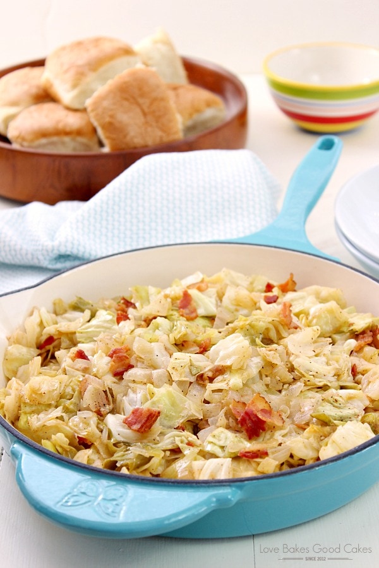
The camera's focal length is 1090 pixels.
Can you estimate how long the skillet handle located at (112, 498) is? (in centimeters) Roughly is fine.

11 centimeters

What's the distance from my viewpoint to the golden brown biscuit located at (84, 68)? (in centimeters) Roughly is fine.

108 centimeters

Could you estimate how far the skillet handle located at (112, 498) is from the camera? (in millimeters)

548 millimeters

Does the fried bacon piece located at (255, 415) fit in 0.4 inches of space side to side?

No

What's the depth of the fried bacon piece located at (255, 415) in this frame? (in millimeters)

615 millimeters

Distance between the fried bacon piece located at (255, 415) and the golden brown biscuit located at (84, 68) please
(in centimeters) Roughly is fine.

57 centimeters

